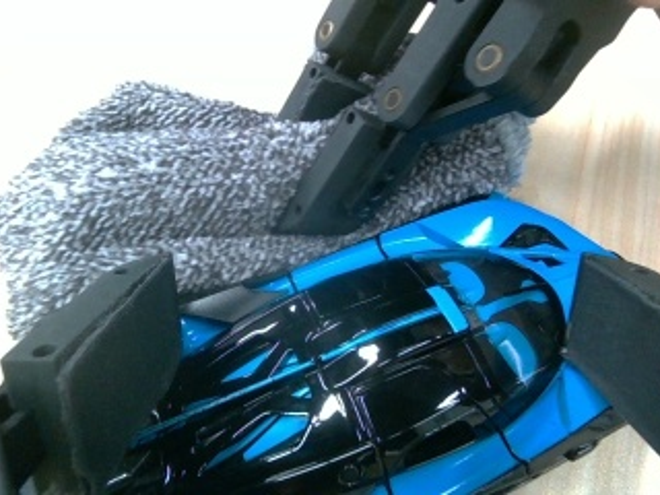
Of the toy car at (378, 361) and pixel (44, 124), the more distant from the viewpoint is pixel (44, 124).
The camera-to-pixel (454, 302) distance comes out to 9.3 centimetres.
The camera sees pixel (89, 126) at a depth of 11.4 centimetres.
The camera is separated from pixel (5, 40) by 22.6 centimetres.
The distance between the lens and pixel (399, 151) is 10.5 centimetres.
